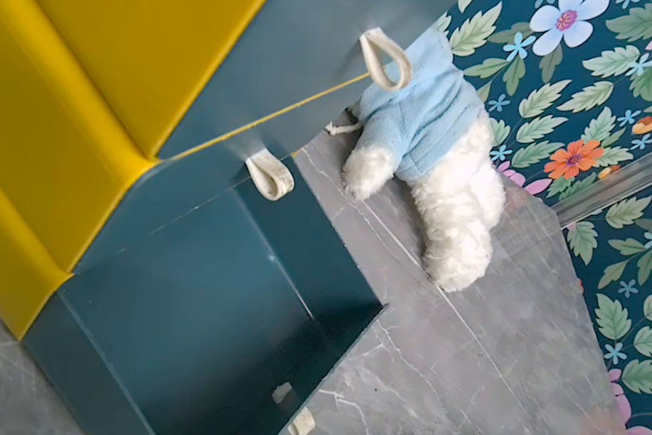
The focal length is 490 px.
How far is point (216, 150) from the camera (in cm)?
17.4
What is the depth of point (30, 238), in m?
0.185
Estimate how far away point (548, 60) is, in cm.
64.7
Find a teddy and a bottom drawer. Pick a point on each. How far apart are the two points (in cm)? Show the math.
Teddy: at (428, 132), depth ≈ 46.6 cm
Bottom drawer: at (228, 309), depth ≈ 32.7 cm
Gap in the image plane ≈ 22.6 cm
Depth gap = 46.6 − 32.7 = 13.9 cm
Total distance = √(gap in the image plane² + depth gap²) = √(22.6² + 13.9²) = 26.5 cm
